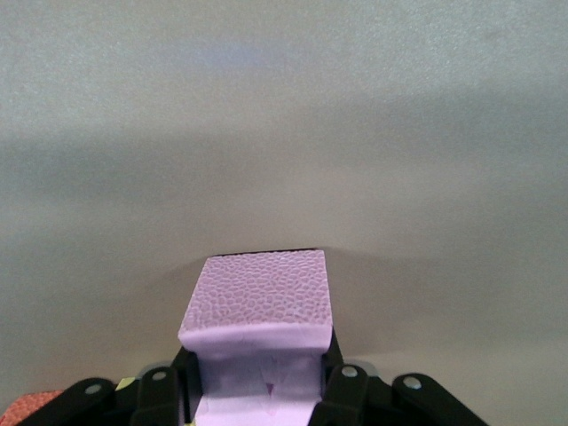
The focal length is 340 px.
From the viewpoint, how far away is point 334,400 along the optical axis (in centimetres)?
9.6

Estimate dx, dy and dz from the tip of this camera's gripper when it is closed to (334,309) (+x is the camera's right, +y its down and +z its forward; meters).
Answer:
(0.038, -0.006, 0.030)

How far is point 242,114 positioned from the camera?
0.159m

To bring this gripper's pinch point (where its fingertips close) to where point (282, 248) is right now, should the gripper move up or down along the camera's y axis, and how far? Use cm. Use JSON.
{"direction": "up", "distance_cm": 4.2}

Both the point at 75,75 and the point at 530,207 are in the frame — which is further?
the point at 530,207

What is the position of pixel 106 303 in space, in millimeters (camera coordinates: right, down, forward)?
(-99, 49, 187)

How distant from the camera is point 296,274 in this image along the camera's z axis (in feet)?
0.505

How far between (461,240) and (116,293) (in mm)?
188

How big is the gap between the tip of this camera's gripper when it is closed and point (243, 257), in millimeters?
40

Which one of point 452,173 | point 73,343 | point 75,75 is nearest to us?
point 75,75

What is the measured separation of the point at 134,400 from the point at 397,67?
0.166 metres

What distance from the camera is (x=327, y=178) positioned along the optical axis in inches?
6.69

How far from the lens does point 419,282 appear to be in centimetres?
19.1

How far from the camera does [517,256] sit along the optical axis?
188 mm

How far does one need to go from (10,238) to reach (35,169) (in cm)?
4.1

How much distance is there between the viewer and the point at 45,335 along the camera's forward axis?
19.3 cm

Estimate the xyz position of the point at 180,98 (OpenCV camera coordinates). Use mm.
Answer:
(-48, -53, 156)

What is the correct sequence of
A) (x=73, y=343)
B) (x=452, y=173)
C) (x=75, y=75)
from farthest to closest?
(x=73, y=343) → (x=452, y=173) → (x=75, y=75)

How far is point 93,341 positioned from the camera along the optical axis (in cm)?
19.5

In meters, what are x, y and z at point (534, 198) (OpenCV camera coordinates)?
(0.130, -0.008, 0.177)

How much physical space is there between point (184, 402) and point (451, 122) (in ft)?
0.540

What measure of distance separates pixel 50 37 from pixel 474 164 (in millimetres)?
203

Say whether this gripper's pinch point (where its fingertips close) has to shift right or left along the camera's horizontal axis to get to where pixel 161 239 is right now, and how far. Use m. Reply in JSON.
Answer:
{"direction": "left", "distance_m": 0.053}

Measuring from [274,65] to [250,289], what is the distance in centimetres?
9.9

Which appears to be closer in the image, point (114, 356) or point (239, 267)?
point (239, 267)

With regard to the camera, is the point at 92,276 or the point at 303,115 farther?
the point at 92,276

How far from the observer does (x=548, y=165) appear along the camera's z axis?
0.564 ft
